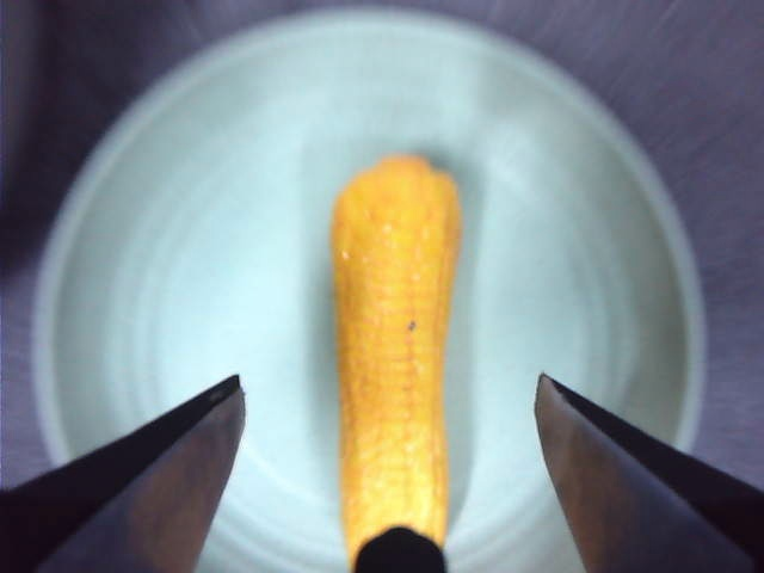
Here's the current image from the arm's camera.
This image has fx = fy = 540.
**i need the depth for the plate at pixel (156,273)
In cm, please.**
18.8 cm

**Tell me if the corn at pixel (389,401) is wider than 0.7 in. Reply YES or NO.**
YES

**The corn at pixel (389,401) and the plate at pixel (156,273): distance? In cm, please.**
9.5 cm

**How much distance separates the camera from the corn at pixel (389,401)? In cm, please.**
15.5 cm

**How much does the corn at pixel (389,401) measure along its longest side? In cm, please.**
10.8 cm

